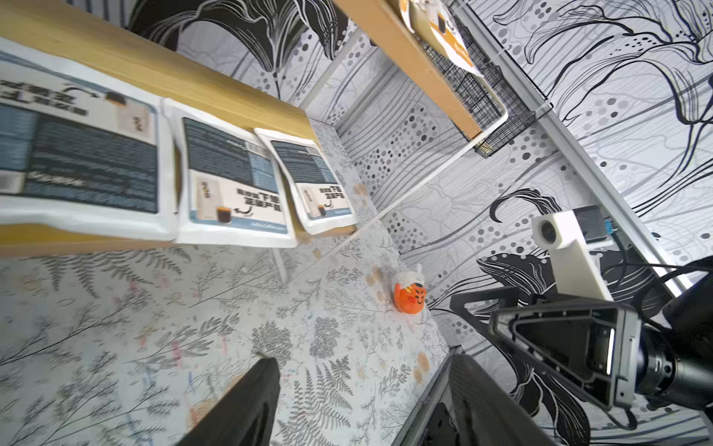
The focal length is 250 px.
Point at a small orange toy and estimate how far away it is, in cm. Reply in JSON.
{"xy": [409, 290], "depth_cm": 57.1}
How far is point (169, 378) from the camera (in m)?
0.252
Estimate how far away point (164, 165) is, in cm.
18.0
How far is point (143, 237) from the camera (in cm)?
15.1
